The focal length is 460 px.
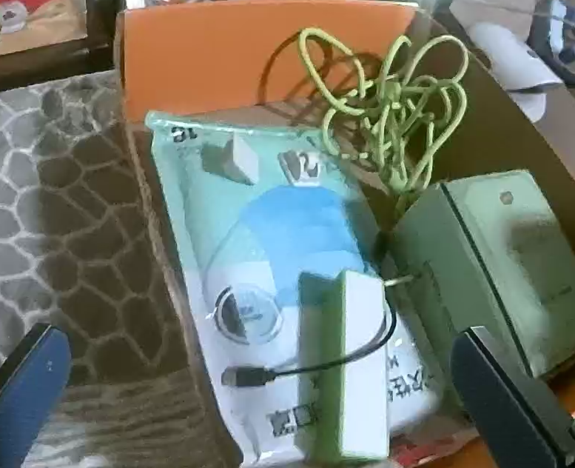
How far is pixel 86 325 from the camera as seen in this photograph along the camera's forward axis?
23.6cm

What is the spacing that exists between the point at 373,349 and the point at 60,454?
167 mm

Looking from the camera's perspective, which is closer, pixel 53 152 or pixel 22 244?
pixel 22 244

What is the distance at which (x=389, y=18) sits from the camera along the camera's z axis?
1.072ft

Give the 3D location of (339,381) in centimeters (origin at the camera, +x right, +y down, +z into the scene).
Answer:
(2.3, 6.6, 19.5)

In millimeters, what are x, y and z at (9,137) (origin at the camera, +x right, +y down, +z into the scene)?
(-199, -67, 280)

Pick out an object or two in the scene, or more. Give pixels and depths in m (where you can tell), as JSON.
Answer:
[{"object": "orange cardboard box", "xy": [180, 48], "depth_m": 0.274}, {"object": "green notebook", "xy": [515, 263], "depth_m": 0.228}, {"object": "small green-and-white power bank", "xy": [348, 366], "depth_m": 0.199}, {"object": "thin black cable", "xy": [308, 370]}, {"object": "pale mask packet", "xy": [254, 241], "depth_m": 0.250}]

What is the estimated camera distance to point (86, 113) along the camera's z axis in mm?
306

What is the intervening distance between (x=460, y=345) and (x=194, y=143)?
213mm

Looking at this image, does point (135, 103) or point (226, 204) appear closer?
point (226, 204)

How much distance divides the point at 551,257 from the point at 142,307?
0.238 meters

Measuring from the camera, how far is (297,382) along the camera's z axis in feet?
0.681

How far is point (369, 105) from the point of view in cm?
34.3

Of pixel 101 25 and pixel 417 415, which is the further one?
pixel 101 25

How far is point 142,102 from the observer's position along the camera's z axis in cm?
29.7

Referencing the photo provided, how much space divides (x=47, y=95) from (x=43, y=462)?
261 mm

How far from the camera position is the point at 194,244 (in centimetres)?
23.7

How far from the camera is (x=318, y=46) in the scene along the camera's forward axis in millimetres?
324
